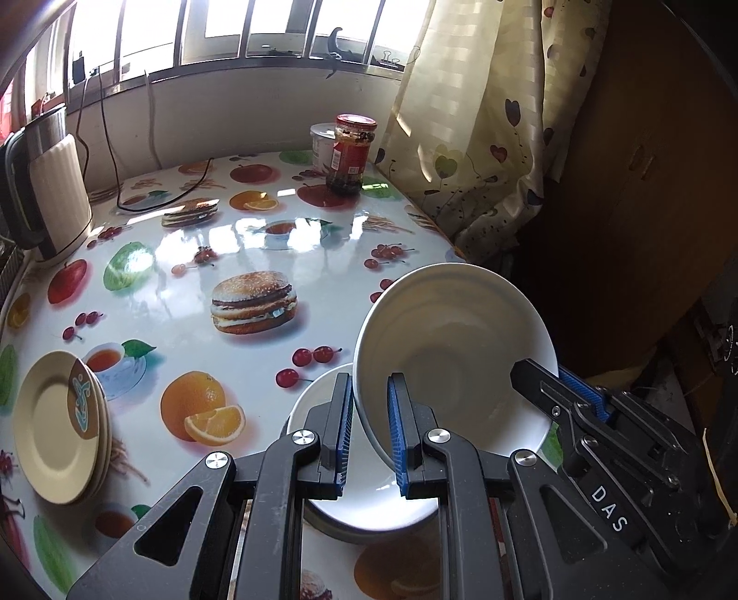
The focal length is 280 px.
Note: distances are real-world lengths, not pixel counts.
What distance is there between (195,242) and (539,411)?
40.3 cm

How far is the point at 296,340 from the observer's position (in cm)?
26.9

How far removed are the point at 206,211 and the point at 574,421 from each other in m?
0.48

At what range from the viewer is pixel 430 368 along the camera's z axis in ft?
0.51

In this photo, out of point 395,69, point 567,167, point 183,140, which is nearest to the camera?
point 183,140

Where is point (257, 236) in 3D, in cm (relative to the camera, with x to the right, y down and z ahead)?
(-14.6, -9.7, 35.1)

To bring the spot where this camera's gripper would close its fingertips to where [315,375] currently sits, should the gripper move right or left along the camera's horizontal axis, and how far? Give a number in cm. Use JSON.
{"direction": "left", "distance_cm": 4.7}

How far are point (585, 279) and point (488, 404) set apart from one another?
0.90 m

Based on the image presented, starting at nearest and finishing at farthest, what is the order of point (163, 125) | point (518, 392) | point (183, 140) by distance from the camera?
point (518, 392), point (163, 125), point (183, 140)

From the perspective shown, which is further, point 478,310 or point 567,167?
point 567,167

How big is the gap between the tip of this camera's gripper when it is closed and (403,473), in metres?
0.06

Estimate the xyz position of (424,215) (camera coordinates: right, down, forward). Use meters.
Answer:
(0.100, -0.164, 0.472)

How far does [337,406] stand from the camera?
0.10m

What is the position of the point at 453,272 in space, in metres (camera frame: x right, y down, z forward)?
(0.045, -0.019, 0.142)

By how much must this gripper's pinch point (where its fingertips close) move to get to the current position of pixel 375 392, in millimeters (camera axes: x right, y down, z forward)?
(4, 5, 0)

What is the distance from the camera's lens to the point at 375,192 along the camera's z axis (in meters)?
0.49

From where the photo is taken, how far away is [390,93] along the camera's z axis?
55.2 cm

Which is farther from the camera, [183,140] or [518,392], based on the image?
[183,140]

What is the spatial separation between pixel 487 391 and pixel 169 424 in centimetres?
24.9

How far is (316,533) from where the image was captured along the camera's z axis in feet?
0.54

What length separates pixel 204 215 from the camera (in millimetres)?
357

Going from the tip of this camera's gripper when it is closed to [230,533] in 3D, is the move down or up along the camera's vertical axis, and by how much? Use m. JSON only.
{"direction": "down", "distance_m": 0.023}

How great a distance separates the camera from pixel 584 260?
28.79 inches

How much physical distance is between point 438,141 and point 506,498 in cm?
61.6

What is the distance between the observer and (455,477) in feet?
0.20

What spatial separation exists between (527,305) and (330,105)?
2.063ft
